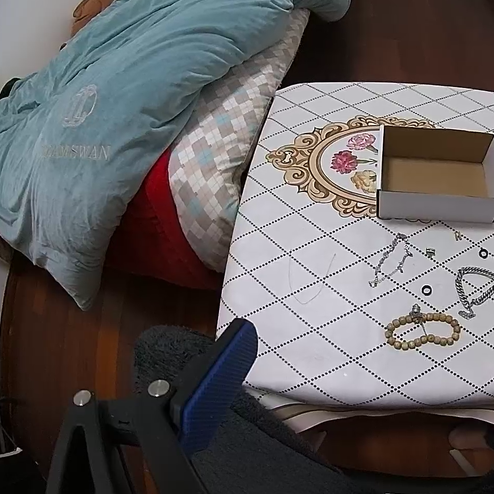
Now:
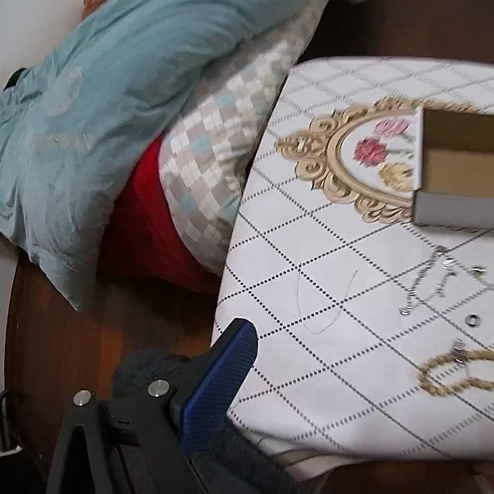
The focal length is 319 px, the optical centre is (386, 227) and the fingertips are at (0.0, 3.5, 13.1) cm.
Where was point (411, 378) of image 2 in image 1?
[380, 336]
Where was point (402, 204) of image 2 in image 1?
[369, 202]
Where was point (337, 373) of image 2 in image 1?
[322, 333]
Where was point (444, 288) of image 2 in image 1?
[403, 266]
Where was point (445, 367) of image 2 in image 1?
[406, 326]
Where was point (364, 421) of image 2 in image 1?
[344, 371]
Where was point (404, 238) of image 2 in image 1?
[372, 229]
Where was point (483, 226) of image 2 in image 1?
[434, 217]
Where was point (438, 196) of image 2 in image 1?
[395, 194]
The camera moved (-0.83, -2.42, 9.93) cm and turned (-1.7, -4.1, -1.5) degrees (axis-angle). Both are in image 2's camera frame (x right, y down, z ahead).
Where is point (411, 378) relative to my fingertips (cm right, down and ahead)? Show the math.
Match in image 1: (380, 336)
Lens distortion: too large to triangulate
Depth ~ 28.9 cm
Right of the camera ~ 2.4 cm
Down from the camera ~ 14.9 cm
From the fingertips = (right, down, depth) - fingertips = (2.4, 14.9, 28.9) - (0.0, 3.5, 13.1) = (2.4, 11.4, 15.8) cm
Between the fingers? no
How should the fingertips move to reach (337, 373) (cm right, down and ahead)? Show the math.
Match in image 1: (322, 333)
Lens distortion: too large to triangulate
Depth ~ 29.3 cm
Right of the camera ~ -4.9 cm
Down from the camera ~ 14.6 cm
From the fingertips = (right, down, depth) - fingertips = (-4.9, 14.6, 29.3) - (0.0, 3.5, 13.1) = (-4.9, 11.1, 16.2) cm
Between the fingers? no
